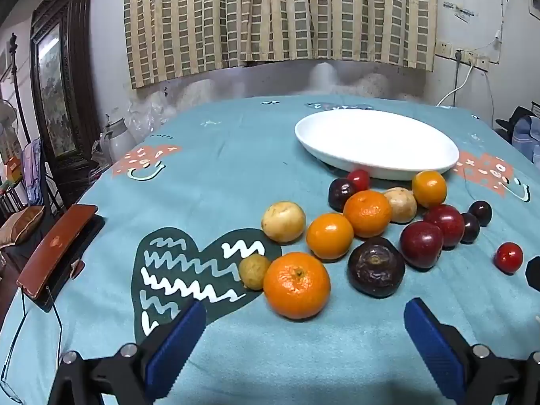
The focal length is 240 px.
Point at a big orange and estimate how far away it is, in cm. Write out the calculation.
Position in the image: (296, 286)
Edge pixels: (286, 254), (307, 317)
Span in pixels = √((307 − 286)² + (317 − 254)²) = 66 px
Real span ≈ 4.4 cm
Distance from the camera = focal length × real span / span in pixels = 240 × 4.4 / 66 = 16.0 cm
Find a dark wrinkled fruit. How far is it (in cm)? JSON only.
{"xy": [375, 265], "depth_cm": 17.6}
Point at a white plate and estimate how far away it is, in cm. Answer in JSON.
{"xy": [395, 147], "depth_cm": 36.4}
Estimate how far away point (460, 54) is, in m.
0.79
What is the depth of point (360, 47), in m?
0.80
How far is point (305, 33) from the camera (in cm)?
74.2
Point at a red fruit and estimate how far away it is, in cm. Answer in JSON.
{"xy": [444, 215], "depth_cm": 19.5}
